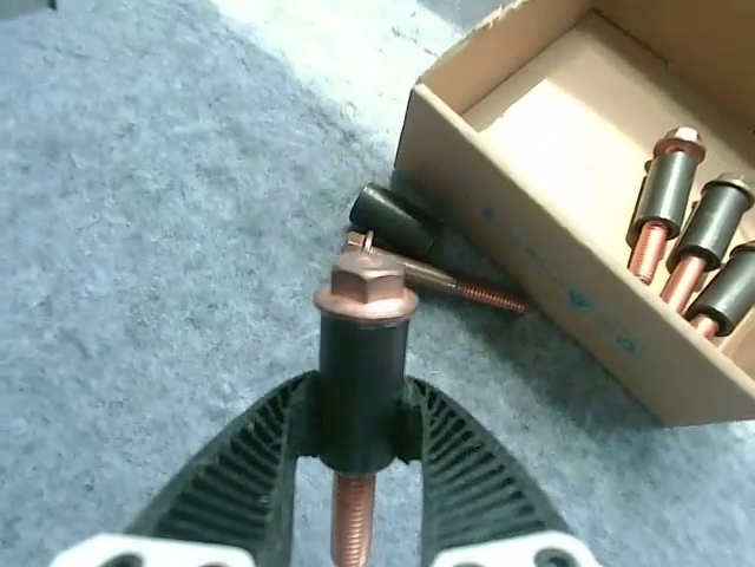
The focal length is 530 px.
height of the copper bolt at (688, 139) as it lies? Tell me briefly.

I'd say 0.9 in.

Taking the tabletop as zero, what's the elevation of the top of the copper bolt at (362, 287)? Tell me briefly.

Its top is 4.1 in up.

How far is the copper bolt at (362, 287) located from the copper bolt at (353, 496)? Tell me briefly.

Looks like 1.9 in.

